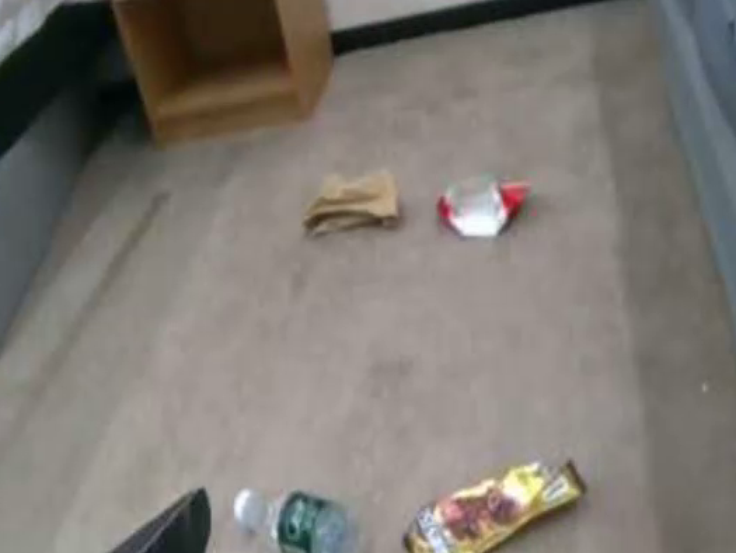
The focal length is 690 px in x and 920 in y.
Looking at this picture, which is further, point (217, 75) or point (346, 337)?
point (217, 75)

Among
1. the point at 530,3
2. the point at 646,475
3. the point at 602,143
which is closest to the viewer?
the point at 646,475

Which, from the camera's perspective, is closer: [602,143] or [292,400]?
[292,400]

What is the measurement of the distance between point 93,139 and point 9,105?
47.0 cm

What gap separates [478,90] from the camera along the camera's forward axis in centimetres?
154.6

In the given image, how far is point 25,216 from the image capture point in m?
1.452

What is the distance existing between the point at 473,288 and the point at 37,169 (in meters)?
0.983

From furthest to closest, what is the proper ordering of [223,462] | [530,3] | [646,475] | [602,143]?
[530,3] > [602,143] > [223,462] > [646,475]

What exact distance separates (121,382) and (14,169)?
0.518m

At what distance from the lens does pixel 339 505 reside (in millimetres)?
830

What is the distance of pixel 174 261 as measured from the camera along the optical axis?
135.7 centimetres

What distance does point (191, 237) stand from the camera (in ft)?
4.600

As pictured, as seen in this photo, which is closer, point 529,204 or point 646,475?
point 646,475

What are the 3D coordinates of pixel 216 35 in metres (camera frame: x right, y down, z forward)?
(-0.395, -0.477, 1.922)

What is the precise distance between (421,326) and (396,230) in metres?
0.235

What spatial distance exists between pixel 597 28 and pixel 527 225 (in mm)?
667

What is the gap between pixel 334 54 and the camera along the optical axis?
1915 millimetres

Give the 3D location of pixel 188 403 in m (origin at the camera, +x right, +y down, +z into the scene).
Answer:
(-0.263, 0.143, 1.043)

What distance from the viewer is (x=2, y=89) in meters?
1.399

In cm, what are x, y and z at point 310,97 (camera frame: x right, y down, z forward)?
(-13.1, -31.6, 168.8)

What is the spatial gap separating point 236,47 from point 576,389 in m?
1.344

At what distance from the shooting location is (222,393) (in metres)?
1.037

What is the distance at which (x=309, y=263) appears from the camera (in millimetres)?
1228
